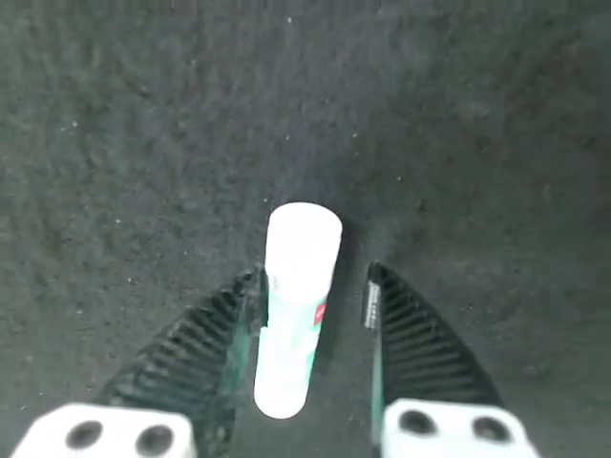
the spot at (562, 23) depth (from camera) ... 0.09 metres
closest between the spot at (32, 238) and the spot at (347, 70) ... the spot at (347, 70)
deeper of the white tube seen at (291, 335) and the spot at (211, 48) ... the white tube seen at (291, 335)
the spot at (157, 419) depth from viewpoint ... 0.08 metres
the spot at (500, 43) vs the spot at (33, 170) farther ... the spot at (33, 170)
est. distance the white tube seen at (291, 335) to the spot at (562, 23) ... 0.10 metres
